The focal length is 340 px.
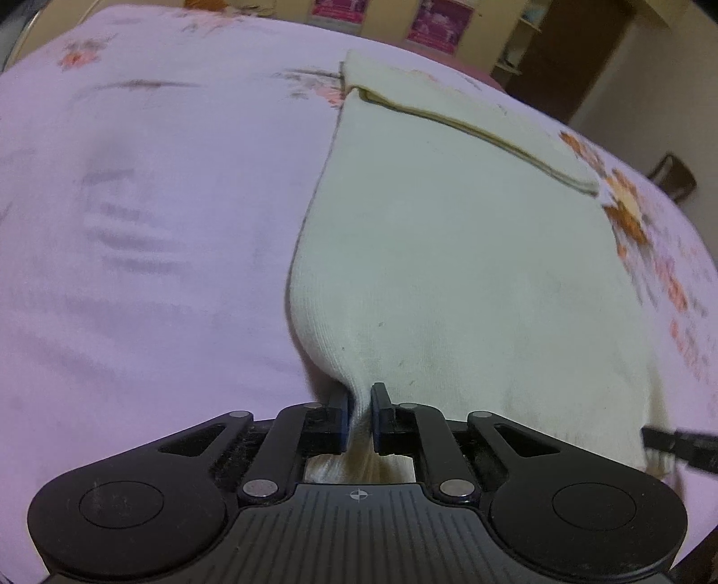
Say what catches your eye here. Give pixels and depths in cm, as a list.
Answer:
- cream knit garment [449,252]: 22.7 cm
- pink floral bedsheet [148,225]: 17.2 cm

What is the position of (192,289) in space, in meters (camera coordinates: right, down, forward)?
(-0.091, -0.013, 0.161)

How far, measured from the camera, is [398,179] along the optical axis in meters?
0.258

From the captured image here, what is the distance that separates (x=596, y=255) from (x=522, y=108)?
461 millimetres

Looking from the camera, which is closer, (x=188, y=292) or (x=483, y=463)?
(x=483, y=463)

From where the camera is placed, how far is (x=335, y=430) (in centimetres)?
9.8

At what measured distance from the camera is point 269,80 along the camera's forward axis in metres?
0.317

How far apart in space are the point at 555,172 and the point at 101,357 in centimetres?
51.9

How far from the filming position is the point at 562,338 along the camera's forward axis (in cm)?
21.5

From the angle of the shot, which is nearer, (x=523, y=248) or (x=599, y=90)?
(x=523, y=248)

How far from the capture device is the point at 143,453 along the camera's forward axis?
0.208ft

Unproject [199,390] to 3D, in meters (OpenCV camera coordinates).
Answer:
(-0.075, 0.035, 0.137)

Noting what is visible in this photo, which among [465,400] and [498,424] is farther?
[465,400]

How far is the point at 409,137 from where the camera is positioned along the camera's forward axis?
12.04 inches

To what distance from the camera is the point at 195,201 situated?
0.191m

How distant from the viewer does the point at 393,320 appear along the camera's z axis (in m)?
0.182

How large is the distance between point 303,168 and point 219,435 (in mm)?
210

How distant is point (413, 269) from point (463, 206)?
10.1 cm
